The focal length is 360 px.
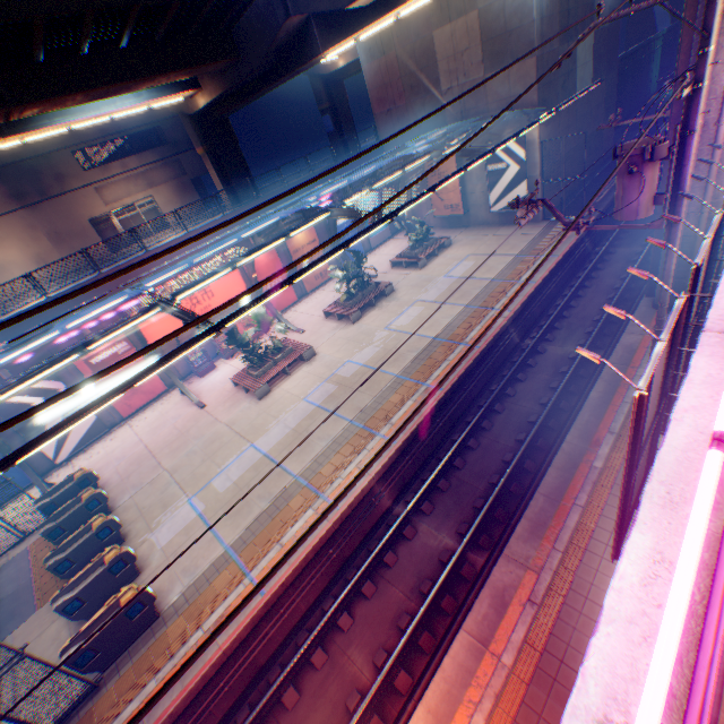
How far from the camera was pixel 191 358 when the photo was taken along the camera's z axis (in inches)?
846

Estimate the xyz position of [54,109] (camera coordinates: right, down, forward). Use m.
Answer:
(-13.83, -11.38, 16.30)

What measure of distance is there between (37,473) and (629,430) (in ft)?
73.3

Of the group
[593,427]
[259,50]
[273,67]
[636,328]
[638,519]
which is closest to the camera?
[638,519]

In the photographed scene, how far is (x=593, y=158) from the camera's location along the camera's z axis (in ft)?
95.5

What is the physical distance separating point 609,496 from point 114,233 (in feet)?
146

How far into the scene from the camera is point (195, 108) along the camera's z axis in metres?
25.3

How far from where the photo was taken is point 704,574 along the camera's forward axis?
2.76 metres

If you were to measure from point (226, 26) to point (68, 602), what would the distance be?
1024 inches

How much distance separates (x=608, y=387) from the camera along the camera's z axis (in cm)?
1202

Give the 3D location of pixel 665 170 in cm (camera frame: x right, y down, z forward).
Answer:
(1036, -654, 1234)

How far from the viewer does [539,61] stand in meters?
20.1

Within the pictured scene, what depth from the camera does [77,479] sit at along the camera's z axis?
15.1 metres

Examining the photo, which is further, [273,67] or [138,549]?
[273,67]

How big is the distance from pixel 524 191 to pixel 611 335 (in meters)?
12.4

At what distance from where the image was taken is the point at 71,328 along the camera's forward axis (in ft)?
40.2

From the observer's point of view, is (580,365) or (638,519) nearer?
(638,519)

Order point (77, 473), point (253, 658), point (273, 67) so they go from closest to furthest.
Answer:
point (253, 658), point (77, 473), point (273, 67)

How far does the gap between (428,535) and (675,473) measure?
912cm

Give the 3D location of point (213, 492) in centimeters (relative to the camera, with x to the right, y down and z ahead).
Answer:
(-564, 495, 1372)

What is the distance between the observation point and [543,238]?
2256 centimetres

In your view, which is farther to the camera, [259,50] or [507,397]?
[259,50]

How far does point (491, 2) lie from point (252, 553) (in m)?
28.6
